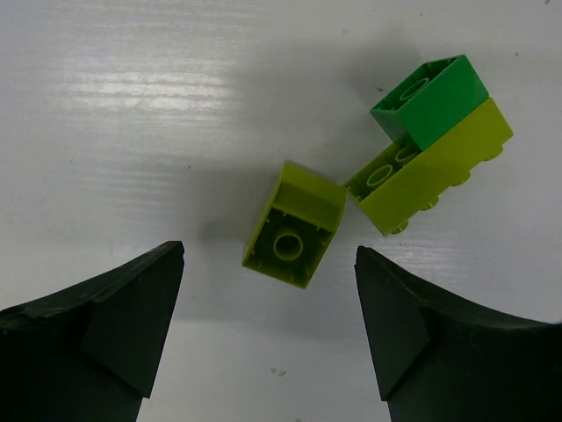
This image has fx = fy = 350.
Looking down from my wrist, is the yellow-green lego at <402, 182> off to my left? nope
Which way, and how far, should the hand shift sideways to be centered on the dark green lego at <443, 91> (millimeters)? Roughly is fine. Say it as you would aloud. right: sixty-six millimetres
